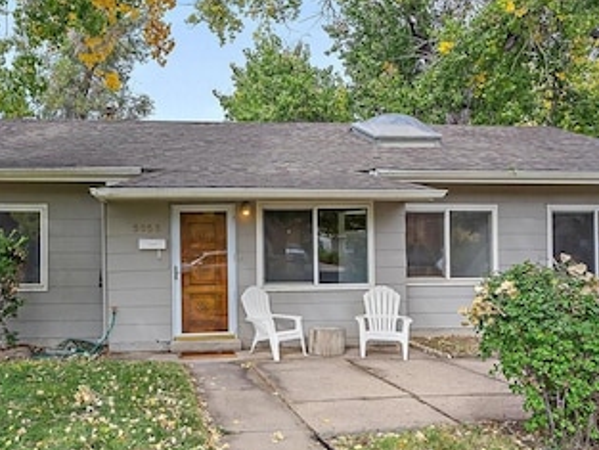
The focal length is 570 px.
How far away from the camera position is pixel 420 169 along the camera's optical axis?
29.8 ft

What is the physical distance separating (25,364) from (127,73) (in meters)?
18.4

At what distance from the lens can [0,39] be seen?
13287 millimetres

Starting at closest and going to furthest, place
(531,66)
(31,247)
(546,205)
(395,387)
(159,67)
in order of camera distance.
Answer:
(395,387)
(31,247)
(546,205)
(531,66)
(159,67)

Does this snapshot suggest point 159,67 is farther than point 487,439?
Yes

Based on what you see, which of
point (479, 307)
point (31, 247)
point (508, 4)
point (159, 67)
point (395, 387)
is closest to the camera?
point (479, 307)

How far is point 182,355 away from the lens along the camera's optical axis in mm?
7290

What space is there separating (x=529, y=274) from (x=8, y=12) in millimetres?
8964

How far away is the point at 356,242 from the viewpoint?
326 inches

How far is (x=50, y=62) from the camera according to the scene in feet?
66.8

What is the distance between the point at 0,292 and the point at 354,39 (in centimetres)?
1336

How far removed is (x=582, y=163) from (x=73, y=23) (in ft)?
26.5

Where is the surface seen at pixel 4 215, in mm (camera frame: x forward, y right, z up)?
(7534, -4222, 140)

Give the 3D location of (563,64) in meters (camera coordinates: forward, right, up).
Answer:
(15.06, 6.09, 3.79)

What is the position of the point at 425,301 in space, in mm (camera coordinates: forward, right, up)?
(9418, 1901, -1223)

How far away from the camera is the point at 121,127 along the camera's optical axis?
10.1 meters

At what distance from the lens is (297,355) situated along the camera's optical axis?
749cm

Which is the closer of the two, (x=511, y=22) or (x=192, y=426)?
(x=192, y=426)

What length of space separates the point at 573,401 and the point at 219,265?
473 cm

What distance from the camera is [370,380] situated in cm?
620

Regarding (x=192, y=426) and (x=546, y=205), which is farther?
(x=546, y=205)

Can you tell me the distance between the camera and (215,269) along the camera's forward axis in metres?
7.74

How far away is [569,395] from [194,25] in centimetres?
1652
